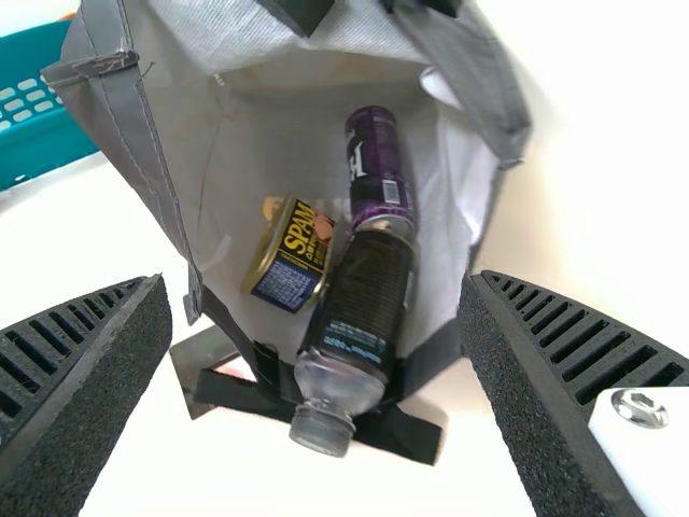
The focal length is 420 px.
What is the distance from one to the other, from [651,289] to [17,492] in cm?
42.4

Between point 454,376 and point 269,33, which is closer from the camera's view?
point 269,33

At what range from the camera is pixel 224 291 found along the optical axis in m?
0.288

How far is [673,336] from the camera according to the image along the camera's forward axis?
33.0cm

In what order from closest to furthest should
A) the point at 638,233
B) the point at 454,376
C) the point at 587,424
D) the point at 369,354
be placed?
the point at 587,424 < the point at 369,354 < the point at 454,376 < the point at 638,233

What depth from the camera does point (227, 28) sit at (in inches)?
7.50

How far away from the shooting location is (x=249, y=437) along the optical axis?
1.034 feet

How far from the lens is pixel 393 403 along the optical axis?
0.977ft

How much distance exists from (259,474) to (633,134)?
1.363ft

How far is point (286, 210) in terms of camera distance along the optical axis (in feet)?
1.148

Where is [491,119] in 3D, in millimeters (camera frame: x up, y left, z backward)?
(59, -63, -180)

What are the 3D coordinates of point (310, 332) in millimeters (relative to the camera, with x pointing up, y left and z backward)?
(-51, 24, -288)

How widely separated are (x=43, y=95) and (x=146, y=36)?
0.599 m

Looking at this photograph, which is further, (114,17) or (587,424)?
(114,17)

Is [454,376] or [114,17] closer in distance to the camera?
[114,17]

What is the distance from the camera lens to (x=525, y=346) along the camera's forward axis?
0.268ft

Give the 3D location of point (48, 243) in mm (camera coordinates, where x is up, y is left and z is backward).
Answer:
(15, 314, -444)

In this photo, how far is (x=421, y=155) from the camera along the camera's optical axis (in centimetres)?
43.4

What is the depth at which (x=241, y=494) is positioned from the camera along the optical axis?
0.294 m

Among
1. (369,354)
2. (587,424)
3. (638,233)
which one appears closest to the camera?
(587,424)

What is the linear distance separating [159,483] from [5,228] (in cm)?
34.8

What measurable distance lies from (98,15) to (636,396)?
24.0 cm

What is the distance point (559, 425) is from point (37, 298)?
1.559 ft
